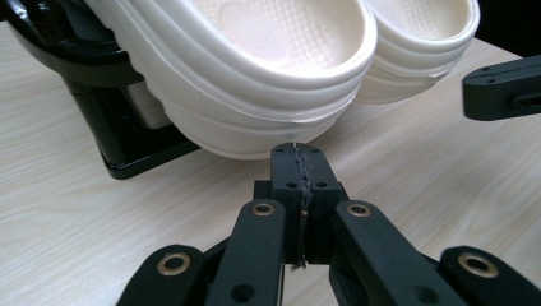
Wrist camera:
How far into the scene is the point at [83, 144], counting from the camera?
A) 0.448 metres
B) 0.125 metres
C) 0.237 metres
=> C
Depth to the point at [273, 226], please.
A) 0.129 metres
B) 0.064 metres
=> B
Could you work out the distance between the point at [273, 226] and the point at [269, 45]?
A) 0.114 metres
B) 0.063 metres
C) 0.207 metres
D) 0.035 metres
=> A
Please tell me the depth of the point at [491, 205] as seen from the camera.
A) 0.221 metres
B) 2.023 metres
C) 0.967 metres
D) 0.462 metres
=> A
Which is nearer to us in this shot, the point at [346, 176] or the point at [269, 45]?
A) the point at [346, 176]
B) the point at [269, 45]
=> B
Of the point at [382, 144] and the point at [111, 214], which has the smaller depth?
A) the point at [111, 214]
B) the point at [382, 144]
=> A
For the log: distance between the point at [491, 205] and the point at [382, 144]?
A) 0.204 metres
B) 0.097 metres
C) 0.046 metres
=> B
